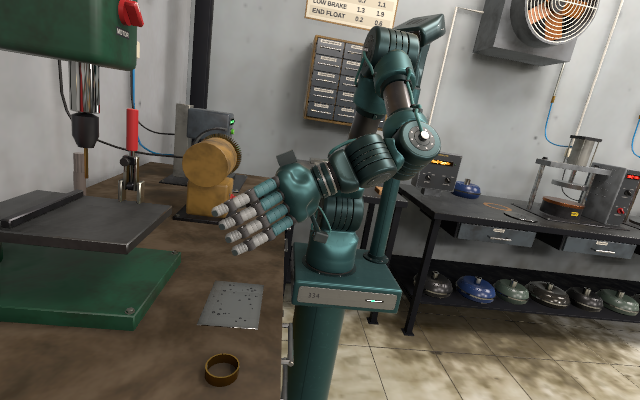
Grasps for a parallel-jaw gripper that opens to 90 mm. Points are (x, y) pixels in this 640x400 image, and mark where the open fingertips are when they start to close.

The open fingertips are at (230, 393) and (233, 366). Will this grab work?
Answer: No

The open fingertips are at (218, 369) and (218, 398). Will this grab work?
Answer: Yes

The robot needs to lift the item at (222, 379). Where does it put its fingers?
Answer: [[217, 397], [224, 370]]

